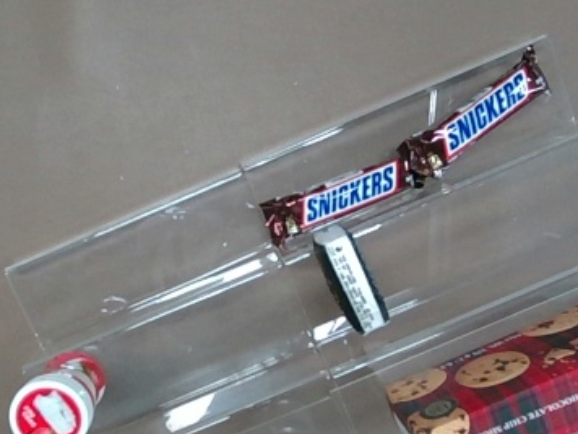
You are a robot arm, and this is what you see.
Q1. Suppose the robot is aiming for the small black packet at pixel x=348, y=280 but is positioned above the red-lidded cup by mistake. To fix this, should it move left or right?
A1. right

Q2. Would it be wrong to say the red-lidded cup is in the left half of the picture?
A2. no

